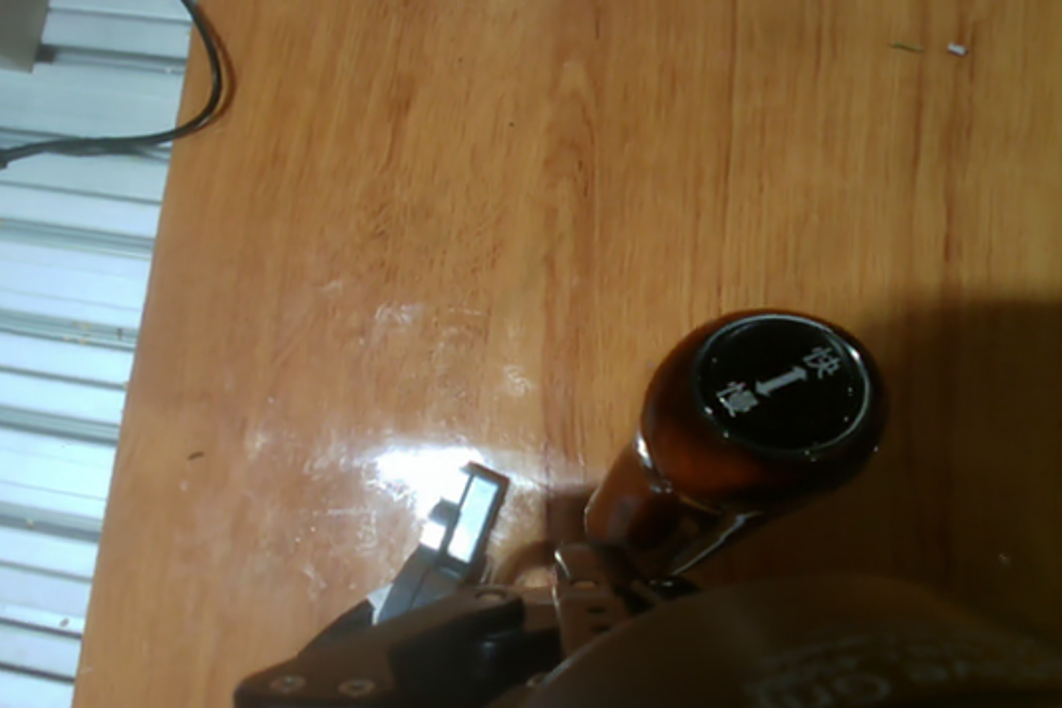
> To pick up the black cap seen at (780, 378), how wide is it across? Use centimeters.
Around 3.4 centimeters.
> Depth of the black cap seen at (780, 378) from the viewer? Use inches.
Around 6.8 inches.
